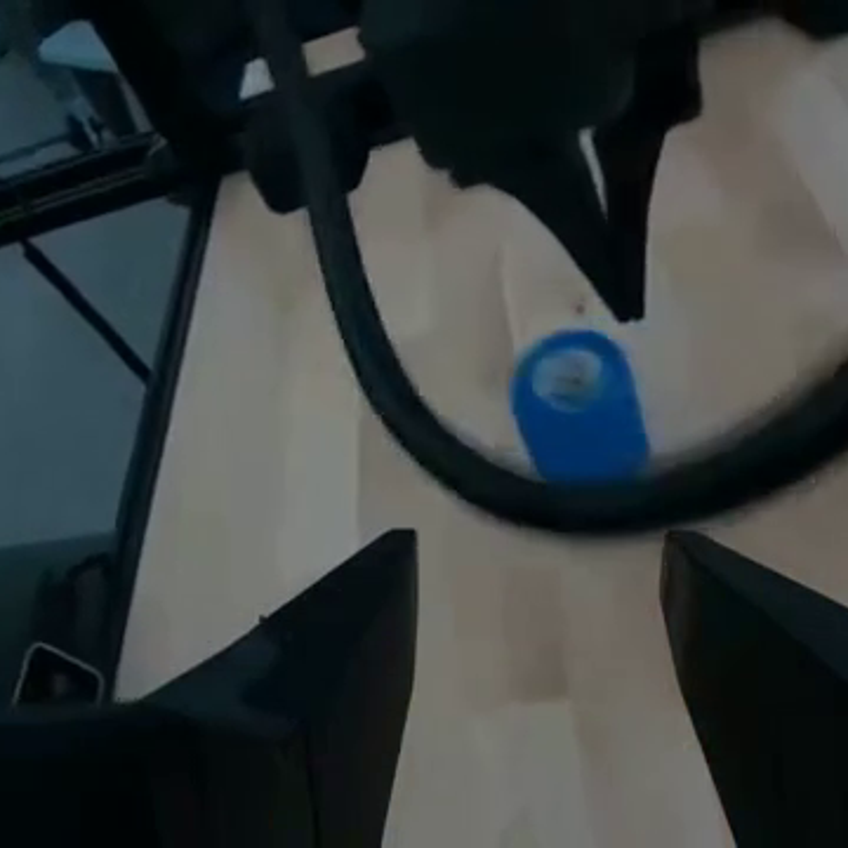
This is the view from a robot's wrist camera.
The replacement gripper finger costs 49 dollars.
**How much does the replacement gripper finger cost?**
It costs 49 dollars.

**How far does the camera sit from the spot at pixel column 580, row 406? Tell me briefly.**
Roughly 29.6 centimeters.

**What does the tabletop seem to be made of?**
Light-coloured wood.

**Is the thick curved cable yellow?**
No, it's black.

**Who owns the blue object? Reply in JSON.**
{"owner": null, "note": "can't tell from the photo"}

**In the left-right direction, how far is the spot at pixel column 580, row 406 from the fingers? Tell me briefly.**
Close to 3.4 centimeters right.

